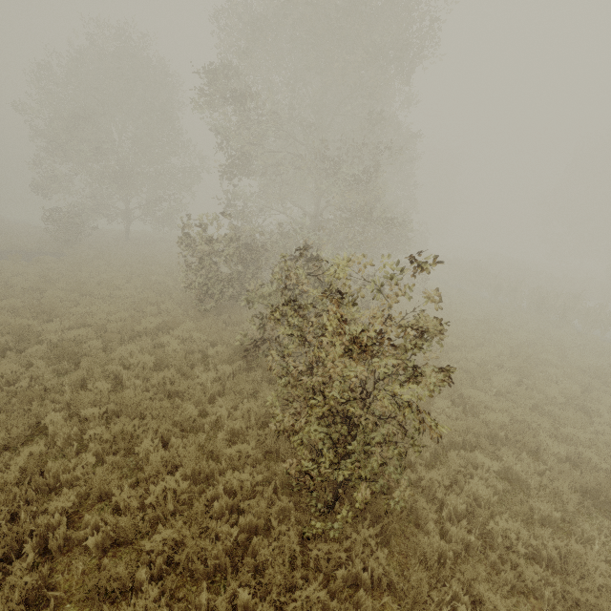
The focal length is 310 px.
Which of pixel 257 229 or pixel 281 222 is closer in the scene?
pixel 257 229

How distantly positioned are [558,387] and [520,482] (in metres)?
5.04

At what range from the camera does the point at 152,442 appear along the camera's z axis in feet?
20.0

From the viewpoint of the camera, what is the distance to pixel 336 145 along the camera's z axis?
21.7 m

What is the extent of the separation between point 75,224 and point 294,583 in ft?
86.9

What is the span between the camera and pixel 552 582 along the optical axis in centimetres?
436

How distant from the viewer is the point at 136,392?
6.79m

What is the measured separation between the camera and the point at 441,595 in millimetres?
4031

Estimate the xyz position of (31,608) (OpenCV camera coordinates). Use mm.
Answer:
(-3259, 3612, 3641)

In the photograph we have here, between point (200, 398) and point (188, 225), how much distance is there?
310 inches

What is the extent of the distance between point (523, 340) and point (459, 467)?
9539 mm

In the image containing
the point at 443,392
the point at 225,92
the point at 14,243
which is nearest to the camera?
the point at 443,392

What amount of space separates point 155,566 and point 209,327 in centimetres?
753

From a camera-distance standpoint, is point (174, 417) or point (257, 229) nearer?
point (174, 417)

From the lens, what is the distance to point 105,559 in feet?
13.0

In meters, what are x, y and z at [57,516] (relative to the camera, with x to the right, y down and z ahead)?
(-3.50, 2.97, 4.32)

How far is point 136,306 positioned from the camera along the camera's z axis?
1227 centimetres

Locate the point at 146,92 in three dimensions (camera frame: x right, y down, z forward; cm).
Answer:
(-1147, -1540, 2205)

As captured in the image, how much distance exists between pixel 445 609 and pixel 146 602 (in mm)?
3518

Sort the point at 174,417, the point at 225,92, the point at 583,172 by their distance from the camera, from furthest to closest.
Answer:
1. the point at 583,172
2. the point at 225,92
3. the point at 174,417

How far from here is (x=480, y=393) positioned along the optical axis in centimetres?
851

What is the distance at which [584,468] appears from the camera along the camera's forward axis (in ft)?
21.5

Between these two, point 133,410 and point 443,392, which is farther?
point 443,392
